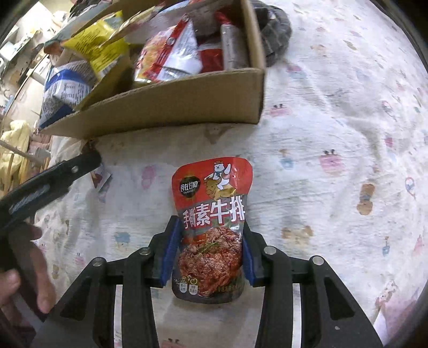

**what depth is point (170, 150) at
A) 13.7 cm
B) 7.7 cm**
A

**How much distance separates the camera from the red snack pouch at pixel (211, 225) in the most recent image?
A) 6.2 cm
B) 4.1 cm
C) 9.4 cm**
C

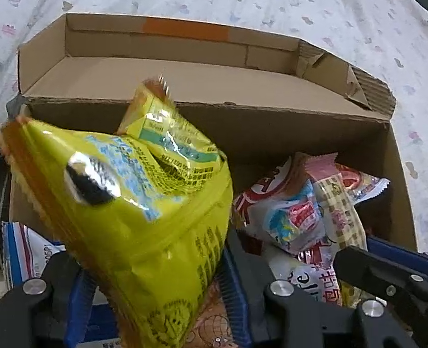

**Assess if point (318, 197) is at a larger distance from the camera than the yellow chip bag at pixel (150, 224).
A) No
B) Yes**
B

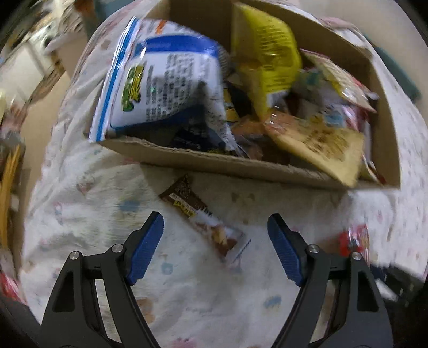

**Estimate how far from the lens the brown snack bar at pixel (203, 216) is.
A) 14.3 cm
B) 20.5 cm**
A

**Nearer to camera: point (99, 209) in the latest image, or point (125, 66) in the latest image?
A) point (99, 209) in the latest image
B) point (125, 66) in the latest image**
B

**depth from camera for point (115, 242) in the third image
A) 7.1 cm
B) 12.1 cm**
B

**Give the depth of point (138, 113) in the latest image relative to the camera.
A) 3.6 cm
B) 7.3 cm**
B

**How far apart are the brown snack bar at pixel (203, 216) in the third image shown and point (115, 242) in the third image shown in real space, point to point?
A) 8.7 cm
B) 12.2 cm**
A

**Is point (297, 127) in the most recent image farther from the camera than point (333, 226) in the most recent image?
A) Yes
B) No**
B

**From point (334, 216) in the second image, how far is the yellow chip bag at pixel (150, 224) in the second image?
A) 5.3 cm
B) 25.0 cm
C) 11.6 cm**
C

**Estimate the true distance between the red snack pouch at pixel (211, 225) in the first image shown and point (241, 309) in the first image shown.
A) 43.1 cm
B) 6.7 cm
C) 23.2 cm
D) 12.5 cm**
B

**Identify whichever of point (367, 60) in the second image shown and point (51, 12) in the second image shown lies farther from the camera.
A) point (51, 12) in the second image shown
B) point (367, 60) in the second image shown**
B

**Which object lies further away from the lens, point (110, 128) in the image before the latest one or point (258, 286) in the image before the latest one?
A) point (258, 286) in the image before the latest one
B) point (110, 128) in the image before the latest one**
B

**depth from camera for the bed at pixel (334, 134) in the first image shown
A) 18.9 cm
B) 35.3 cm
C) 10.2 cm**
C

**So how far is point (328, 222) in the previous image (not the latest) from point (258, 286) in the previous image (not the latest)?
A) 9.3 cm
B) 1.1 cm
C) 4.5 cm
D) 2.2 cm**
A

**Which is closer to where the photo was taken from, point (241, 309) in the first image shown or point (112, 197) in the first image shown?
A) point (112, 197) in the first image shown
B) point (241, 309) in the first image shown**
B

